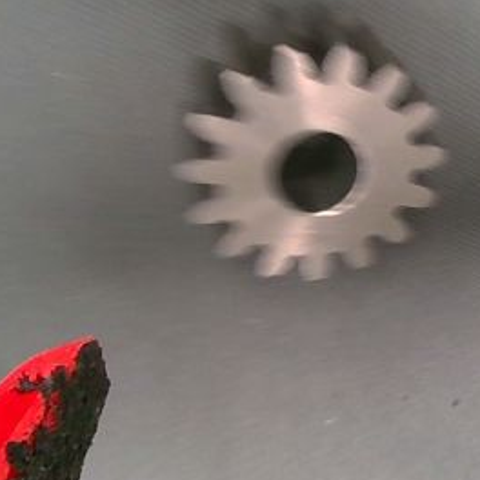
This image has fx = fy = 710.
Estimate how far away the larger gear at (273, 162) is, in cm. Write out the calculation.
Actual size ≈ 3.9 cm
Endpoints: (184, 162), (440, 162)
Size in pixels = 440 − 184 = 256 px
Depth = focal length × actual size ÷ size in pixels = 710 × 3.9 ÷ 256 = 10.8 cm
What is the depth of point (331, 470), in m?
0.185
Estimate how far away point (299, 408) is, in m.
0.170
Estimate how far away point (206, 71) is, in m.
0.123
